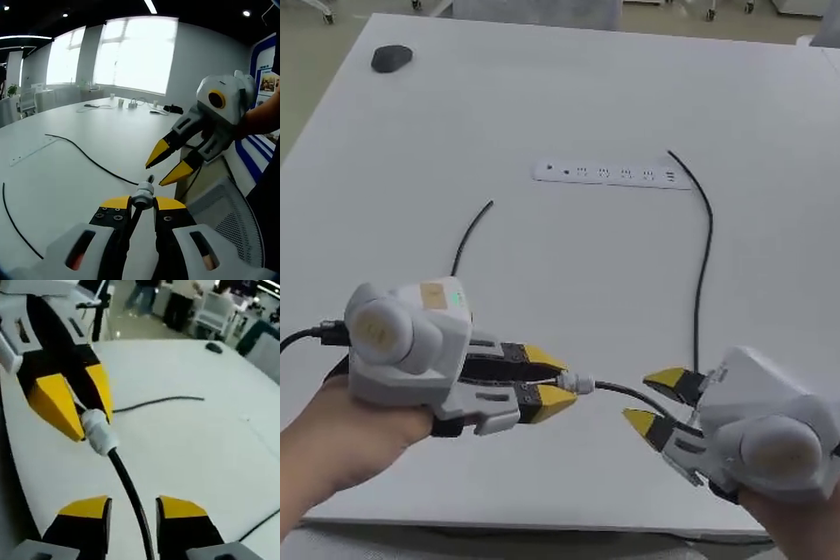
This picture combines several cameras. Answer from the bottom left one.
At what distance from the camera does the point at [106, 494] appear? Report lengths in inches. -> 11.7in.
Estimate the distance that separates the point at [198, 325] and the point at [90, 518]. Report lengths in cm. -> 357.7cm.
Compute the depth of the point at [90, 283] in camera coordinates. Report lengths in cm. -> 55.2cm.
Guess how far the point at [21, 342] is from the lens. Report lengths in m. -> 0.107m.
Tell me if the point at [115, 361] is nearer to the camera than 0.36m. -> No.
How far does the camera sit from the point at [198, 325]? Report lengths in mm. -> 3074mm.
